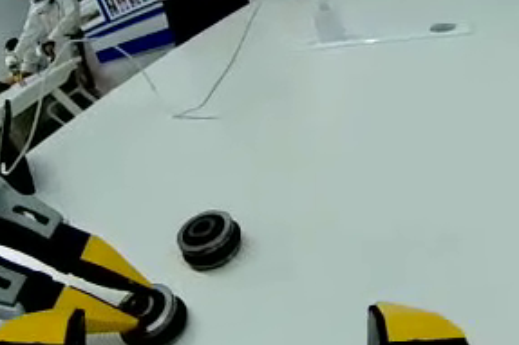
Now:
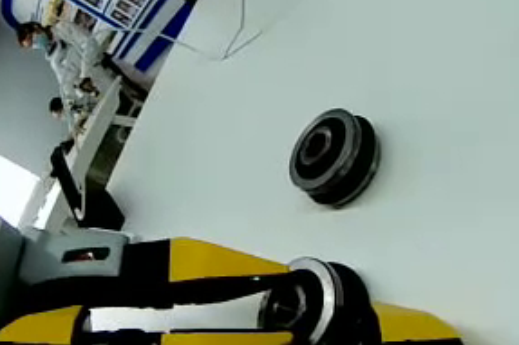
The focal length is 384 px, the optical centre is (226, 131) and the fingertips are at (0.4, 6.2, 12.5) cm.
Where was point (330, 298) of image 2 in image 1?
[166, 313]
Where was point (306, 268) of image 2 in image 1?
[160, 290]
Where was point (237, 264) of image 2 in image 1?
[123, 268]
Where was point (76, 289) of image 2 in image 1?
[15, 233]
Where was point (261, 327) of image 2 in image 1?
[121, 309]
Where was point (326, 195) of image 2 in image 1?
[191, 258]
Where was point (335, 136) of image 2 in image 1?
[215, 228]
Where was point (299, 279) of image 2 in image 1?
[154, 294]
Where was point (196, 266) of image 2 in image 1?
[98, 257]
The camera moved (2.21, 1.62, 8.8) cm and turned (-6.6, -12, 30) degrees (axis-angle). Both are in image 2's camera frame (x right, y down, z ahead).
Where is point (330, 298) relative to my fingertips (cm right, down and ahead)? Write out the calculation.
Match in image 1: (166, 313)
Lens distortion: too large to triangulate
Depth ~ 11.8 cm
Right of the camera ~ 3.5 cm
Down from the camera ~ 5.7 cm
Offset = (right, down, depth) - fingertips = (3.5, 5.7, 11.8) - (0.4, 6.2, 12.5) = (3.1, -0.5, -0.7) cm
Between the fingers? maybe
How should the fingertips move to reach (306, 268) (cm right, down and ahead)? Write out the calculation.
Match in image 1: (160, 290)
Lens distortion: too large to triangulate
Depth ~ 13.4 cm
Right of the camera ~ 3.0 cm
Down from the camera ~ 5.1 cm
Offset = (right, down, depth) - fingertips = (3.0, 5.1, 13.4) - (0.4, 6.2, 12.5) = (2.6, -1.1, 0.9) cm
Between the fingers? maybe
